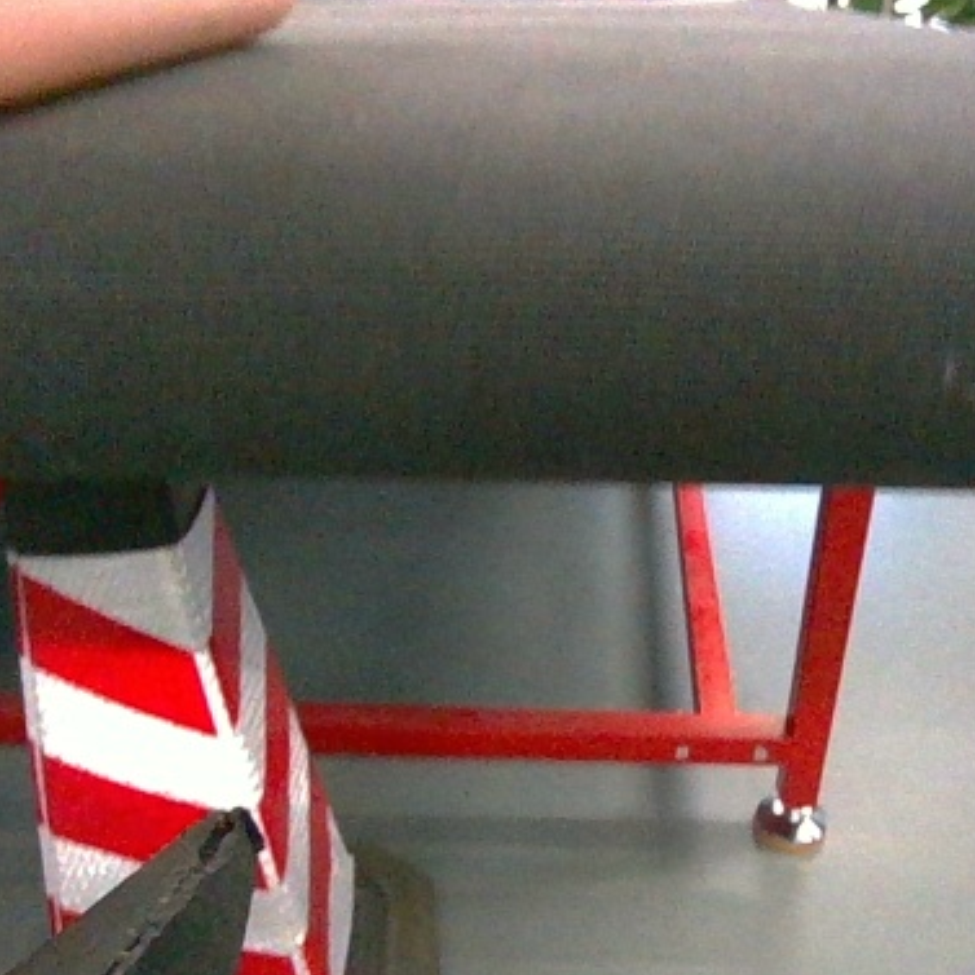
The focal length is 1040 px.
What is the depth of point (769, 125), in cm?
24.9
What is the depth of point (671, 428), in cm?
24.8
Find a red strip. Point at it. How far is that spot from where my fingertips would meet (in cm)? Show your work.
Where the fingertips would meet: at (665, 842), depth ≈ 10.1 cm
Red strip: at (130, 668), depth ≈ 67.2 cm
Ahead = object depth − fingertip depth = 67.2 − 10.1 = 57.1 cm
Right of the fingertips ≈ -29.6 cm
Down from the fingertips ≈ 1.6 cm
Distance = √(ahead² + right² + down²) = √(57.1² + (-29.6)² + 1.6²) = 64.3 cm
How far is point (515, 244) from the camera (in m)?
0.228
